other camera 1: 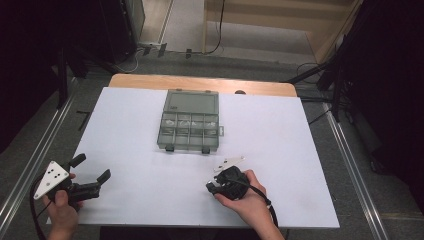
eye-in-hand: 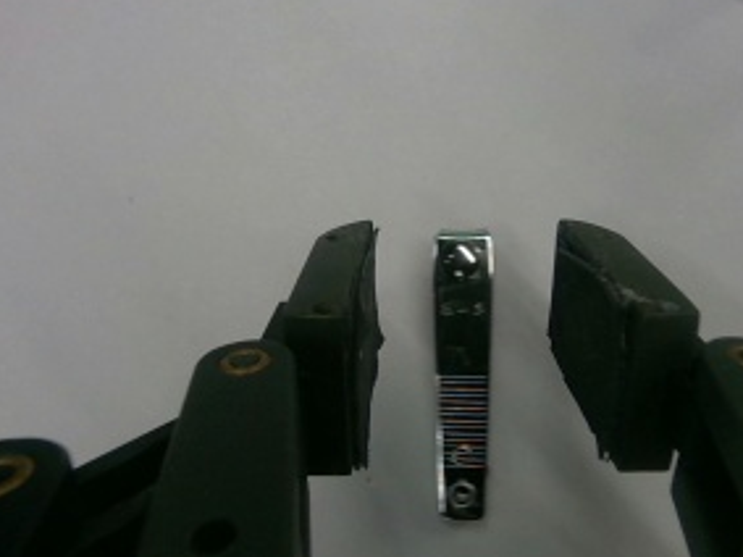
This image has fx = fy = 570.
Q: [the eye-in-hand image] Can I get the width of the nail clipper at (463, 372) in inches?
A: 0.4 in.
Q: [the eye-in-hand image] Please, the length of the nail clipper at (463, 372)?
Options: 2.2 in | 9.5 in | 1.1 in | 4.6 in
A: 2.2 in
